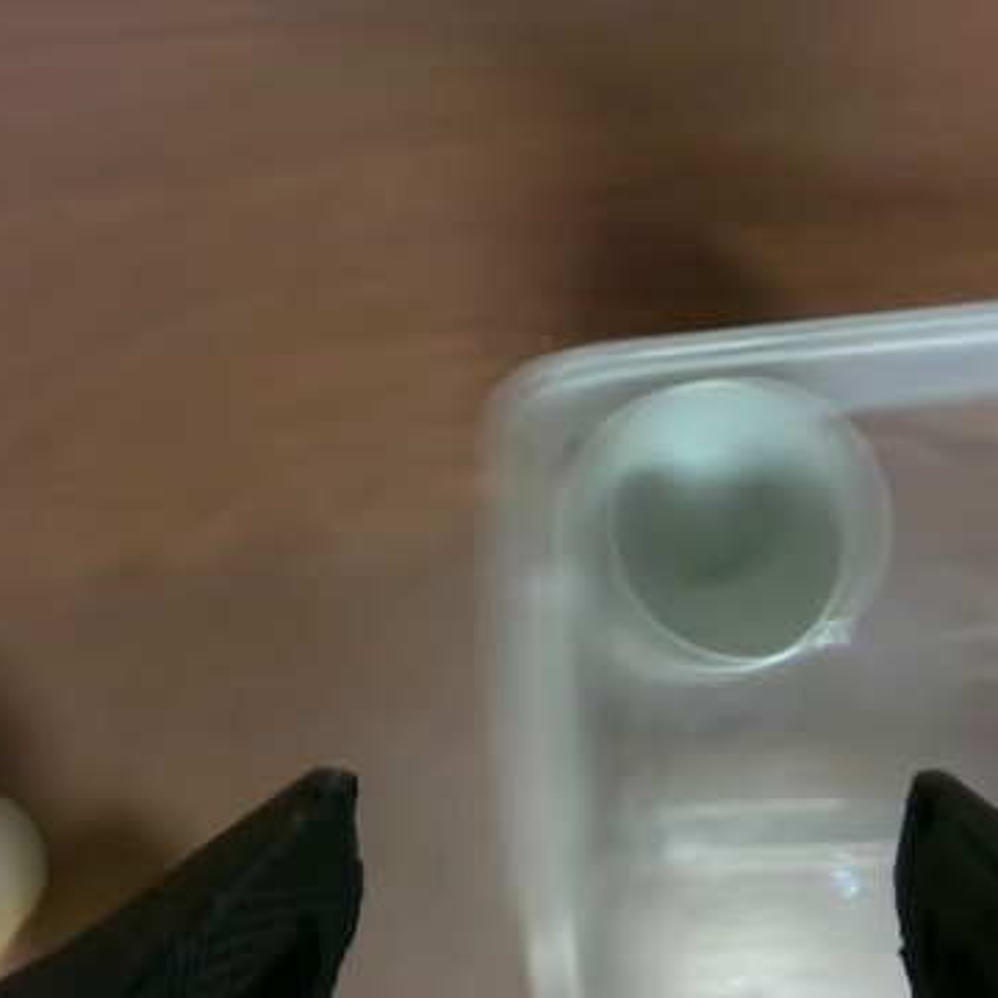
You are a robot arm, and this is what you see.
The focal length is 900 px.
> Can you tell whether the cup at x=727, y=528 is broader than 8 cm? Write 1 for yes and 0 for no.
1
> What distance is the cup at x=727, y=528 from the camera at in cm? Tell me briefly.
The cup at x=727, y=528 lies at roughly 32.6 cm from the camera.
